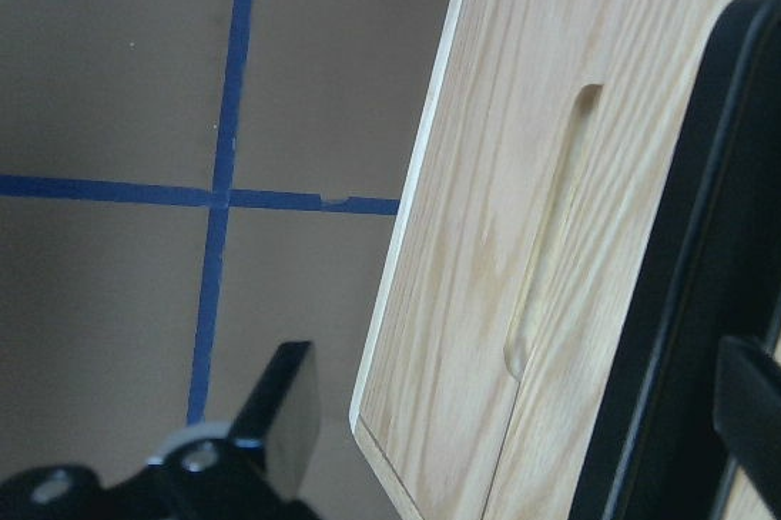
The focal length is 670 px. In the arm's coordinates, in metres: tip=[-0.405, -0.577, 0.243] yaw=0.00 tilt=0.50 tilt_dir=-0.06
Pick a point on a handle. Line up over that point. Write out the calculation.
Handle: at (714, 284)
Going straight down, the gripper lands at: (286, 178)
Error right in the picture: about 0.051 m
Error up in the picture: about 0.014 m, ignoring height (the point only appears below the landing spot because of the viewpoint)
Picture right, in the arm's axes = (cos(yaw), sin(yaw)) = (cos(0.00), sin(0.00)) = (1.000, 0.000)
Picture up, in the arm's axes = (-sin(yaw), cos(yaw)) = (0.000, 1.000)
Move = error right * picture right + error up * picture up = 0.051 * (1.000, 0.000) + 0.014 * (0.000, 1.000) = (0.051, 0.014) m
Goal = tip + move = (-0.405, -0.577) + (0.051, 0.014) = (-0.354, -0.563) m
Length of the move = sqrt(0.051^2 + 0.014^2) = 0.053 m
Lined up before the move (within 0.02 m)? 0.053 >= 0.02, so no
